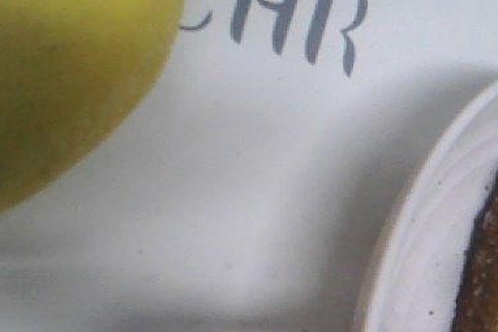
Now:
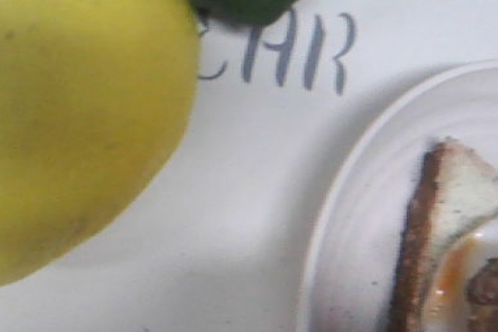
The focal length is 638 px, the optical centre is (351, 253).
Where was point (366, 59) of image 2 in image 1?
[379, 38]
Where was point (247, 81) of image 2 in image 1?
[236, 40]
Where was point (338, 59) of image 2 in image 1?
[346, 33]
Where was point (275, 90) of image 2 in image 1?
[271, 57]
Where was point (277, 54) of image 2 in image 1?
[274, 14]
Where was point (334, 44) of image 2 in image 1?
[342, 15]
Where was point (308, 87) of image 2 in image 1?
[311, 61]
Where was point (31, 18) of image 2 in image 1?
out of view
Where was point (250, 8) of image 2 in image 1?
out of view
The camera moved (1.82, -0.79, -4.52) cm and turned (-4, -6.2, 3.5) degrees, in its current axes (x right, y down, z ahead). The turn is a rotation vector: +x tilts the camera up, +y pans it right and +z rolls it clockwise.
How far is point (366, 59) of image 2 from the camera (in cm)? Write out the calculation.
Match in image 1: (379, 38)
Lens distortion: small
With the camera's turn undone = (379, 38) rotated by (4, 6.2, -3.5) degrees = (435, -19)
Shift in y = -19 - 59 = -78 px
Pixels from centre = -19 - 253 = -272 px
Depth = (focal length * move down - pixels from centre * move ahead) / shift = (638 * (-0.79) - (-272) * (-4.52)) / (-78) = (-504.02 - 1229.44) / (-78) = -1733.46 / (-78) = 22.2 cm
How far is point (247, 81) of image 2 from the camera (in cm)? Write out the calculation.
Match in image 1: (236, 40)
Lens distortion: small
With the camera's turn undone = (236, 40) rotated by (4, 6.2, -3.5) degrees = (290, -2)
Shift in y = -2 - 81 = -83 px
Pixels from centre = -2 - 253 = -255 px
Depth = (focal length * move down - pixels from centre * move ahead) / shift = (638 * (-0.79) - (-255) * (-4.52)) / (-83) = (-504.02 - 1152.6) / (-83) = -1656.62 / (-83) = 20.0 cm
